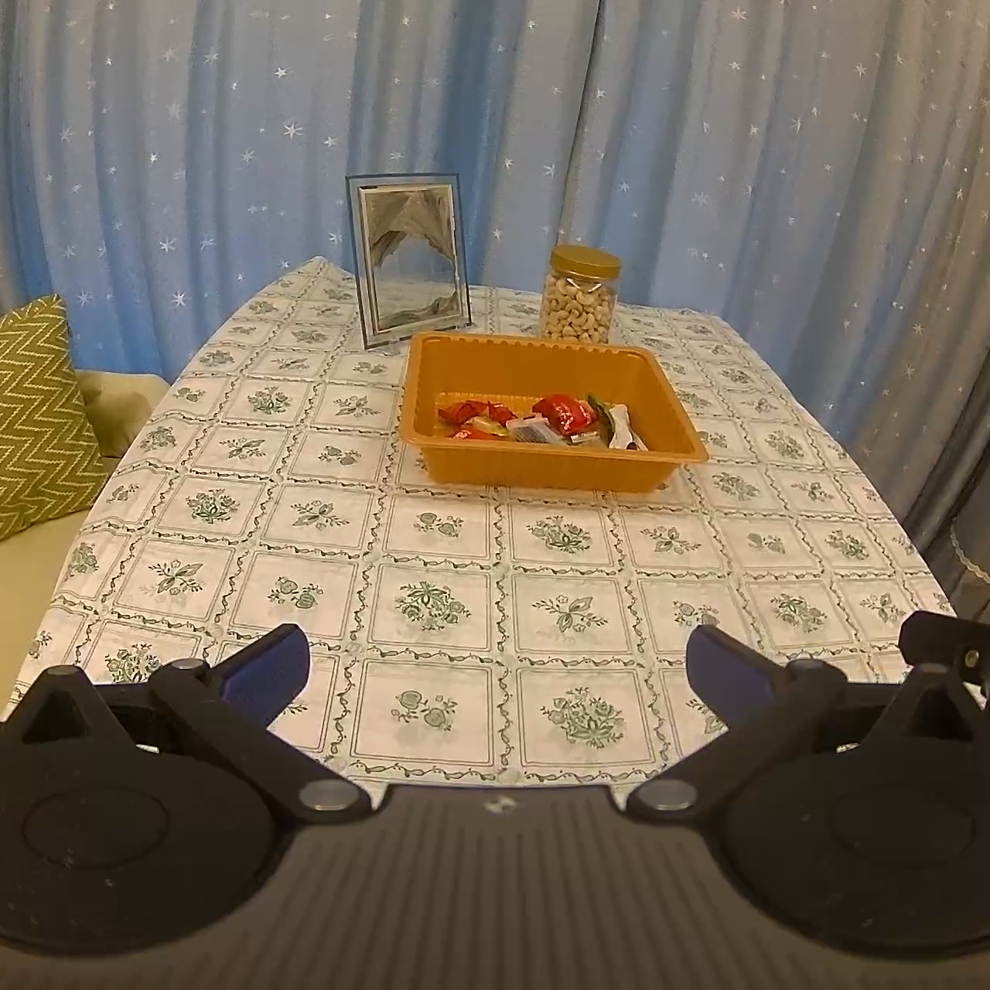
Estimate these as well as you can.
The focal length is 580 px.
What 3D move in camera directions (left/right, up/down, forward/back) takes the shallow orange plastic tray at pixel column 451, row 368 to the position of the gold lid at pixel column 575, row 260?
151mm to the right; 157mm up; 59mm forward
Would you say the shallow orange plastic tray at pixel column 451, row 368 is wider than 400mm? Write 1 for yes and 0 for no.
0
